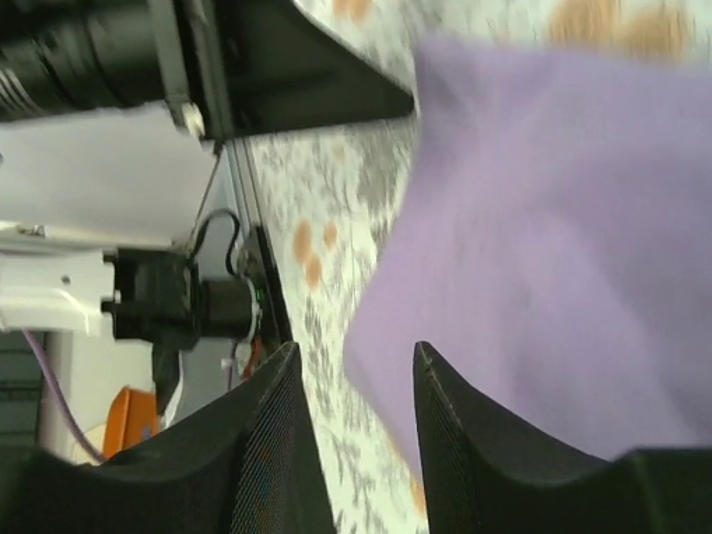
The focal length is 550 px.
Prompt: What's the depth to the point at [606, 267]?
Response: approx. 22.5 centimetres

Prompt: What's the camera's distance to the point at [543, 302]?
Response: approx. 25.0 centimetres

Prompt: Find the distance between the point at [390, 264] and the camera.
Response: approx. 36.5 centimetres

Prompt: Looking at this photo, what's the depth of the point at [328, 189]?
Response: approx. 46.1 centimetres

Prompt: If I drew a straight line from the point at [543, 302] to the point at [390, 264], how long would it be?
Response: approx. 13.2 centimetres

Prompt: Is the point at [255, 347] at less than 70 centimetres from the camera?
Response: yes

